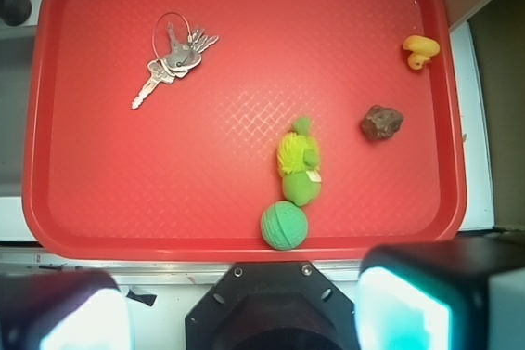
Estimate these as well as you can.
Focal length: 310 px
The z-distance from the camera to the rock is 26.5 cm.
The camera sees the duck at a depth of 28.7 cm.
distance from the green ball located at [283, 225] to the duck located at [418, 51] is roughly 21.3 cm
Width-wise, the rock comes in at 3.1 cm.
To fit around the green ball, the fingers should spread 3.9 cm.
Between the green ball and the red tray, the one lying at greater depth is the red tray.
Straight-line distance, the red tray located at [67, 107] to the plush toy located at [299, 163]: 22.9 cm.
